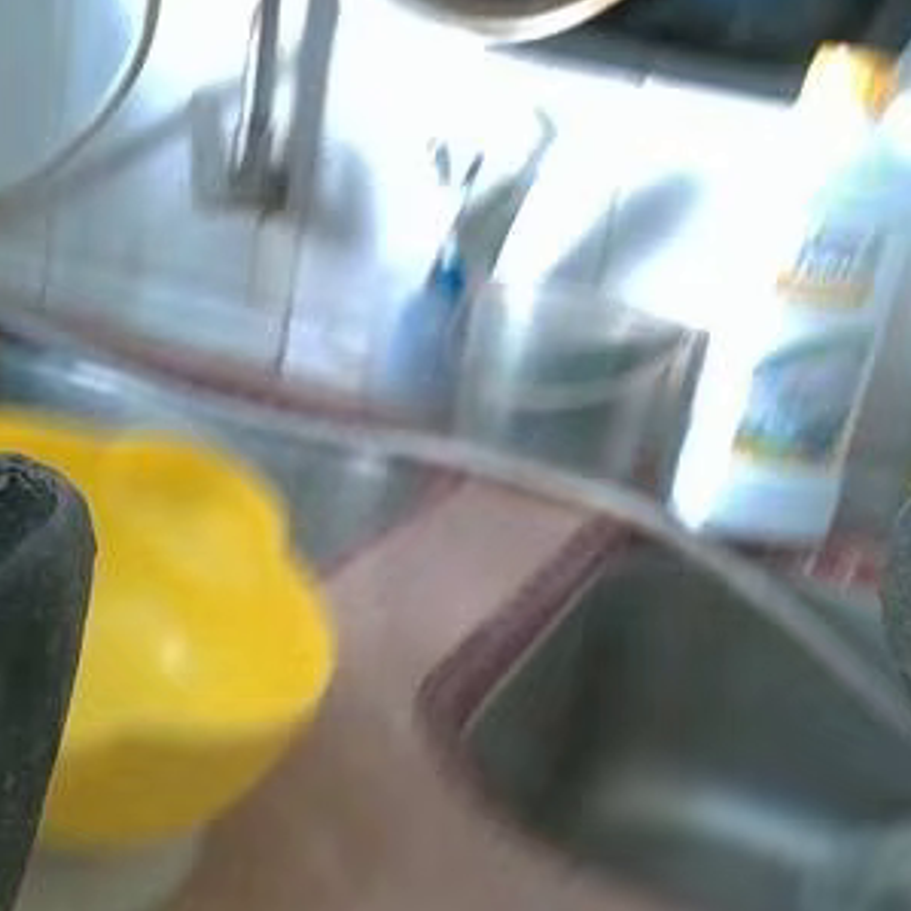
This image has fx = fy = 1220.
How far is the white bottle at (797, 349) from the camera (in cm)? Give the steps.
Actual span ≈ 22.6 cm
Endpoints: (746, 537), (879, 55)
Span in the image = √((879 - 746)² + (537 - 55)²) = 500 px
Distance = focal length × actual span / span in the image = 1220 × 22.6 / 500 = 55.1 cm
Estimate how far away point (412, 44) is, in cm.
69.7
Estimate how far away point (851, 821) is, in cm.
58.7
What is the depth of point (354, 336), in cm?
74.7
